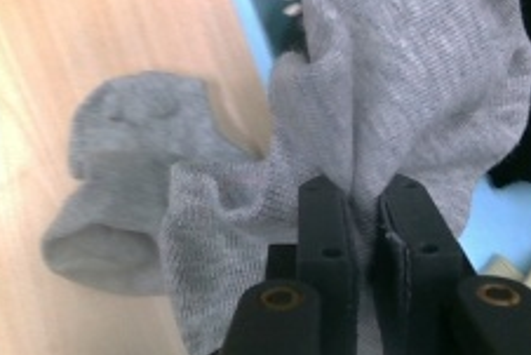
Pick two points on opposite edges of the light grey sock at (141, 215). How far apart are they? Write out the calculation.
Physical size ≈ 10.9 cm
Edge pixels: (121, 293), (177, 77)
Size in the image = √((177 − 121)² + (293 − 77)²) = 223 px
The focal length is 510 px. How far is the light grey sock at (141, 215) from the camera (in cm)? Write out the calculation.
Distance = focal length × physical size / size in the image = 510 × 10.9 / 223 = 24.9 cm
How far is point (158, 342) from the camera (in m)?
0.25
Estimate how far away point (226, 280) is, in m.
0.14
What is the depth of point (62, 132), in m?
0.26
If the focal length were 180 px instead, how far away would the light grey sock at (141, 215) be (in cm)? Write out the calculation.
Distance = focal length × physical size / size in the image = 180 × 10.9 / 223 = 8.8 cm
